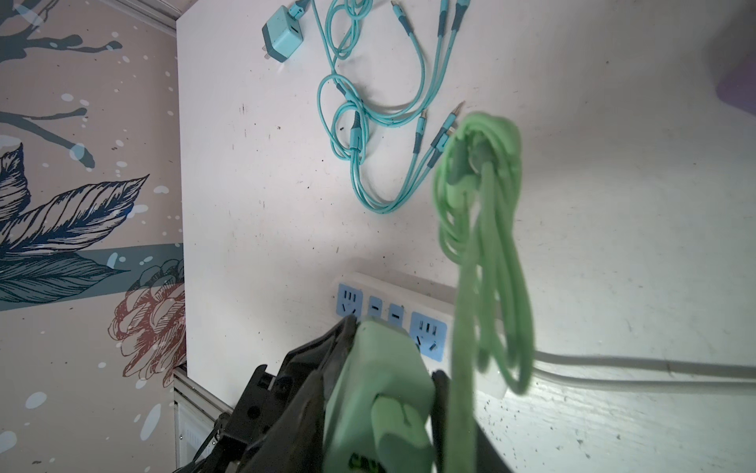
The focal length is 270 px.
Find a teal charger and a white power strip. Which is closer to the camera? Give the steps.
Teal charger: pixel (282, 38), depth ≈ 33.6 cm
White power strip: pixel (412, 297), depth ≈ 25.7 cm
Depths: 25.7 < 33.6
Answer: white power strip
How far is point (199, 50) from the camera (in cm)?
49.6
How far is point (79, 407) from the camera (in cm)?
49.3
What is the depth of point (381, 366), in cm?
8.1
